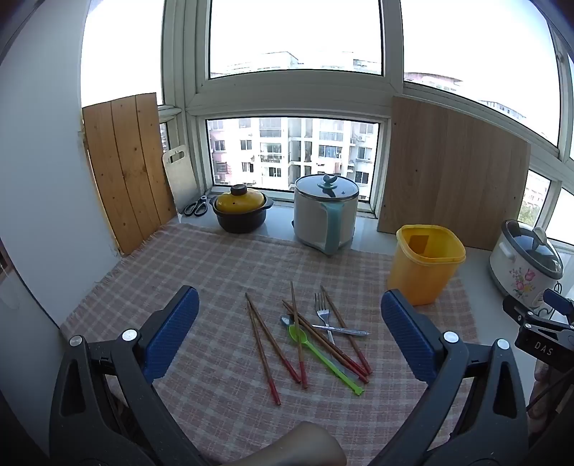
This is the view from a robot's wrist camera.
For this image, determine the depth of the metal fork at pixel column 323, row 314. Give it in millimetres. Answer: about 400 millimetres
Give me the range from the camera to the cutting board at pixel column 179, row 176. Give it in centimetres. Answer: about 71.3 centimetres
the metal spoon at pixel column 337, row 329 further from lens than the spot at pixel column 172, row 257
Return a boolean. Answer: false
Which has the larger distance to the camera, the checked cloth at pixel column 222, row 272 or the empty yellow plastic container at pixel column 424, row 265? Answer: the checked cloth
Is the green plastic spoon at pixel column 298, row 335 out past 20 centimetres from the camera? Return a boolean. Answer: true
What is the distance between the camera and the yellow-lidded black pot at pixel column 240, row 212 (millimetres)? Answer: about 593 millimetres
